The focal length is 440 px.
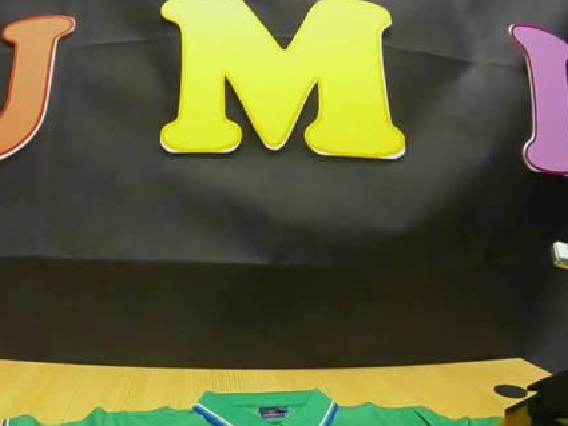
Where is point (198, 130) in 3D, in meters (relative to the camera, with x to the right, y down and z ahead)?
(-0.103, -0.121, 0.529)

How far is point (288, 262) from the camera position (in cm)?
54.1

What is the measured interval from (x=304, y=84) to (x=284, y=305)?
1.081ft

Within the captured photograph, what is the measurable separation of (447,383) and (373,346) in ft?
0.41

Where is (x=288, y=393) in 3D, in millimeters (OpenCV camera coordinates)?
(13, 238, 466)

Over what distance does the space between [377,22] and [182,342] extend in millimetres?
590

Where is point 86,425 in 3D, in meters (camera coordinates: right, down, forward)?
(-0.187, 0.235, 0.337)

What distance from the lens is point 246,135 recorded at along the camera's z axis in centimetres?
54.1

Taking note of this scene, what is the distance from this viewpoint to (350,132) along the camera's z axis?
55.6 centimetres

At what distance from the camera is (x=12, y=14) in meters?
0.50

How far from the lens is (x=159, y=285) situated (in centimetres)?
51.3

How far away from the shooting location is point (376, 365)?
0.58 meters

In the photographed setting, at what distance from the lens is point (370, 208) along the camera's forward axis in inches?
21.95

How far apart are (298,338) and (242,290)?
109 millimetres

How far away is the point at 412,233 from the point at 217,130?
29.7 cm

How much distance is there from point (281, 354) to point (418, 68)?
501 millimetres

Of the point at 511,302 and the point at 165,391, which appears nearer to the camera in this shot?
the point at 165,391

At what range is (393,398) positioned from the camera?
47.3cm

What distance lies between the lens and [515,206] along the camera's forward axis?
604 millimetres
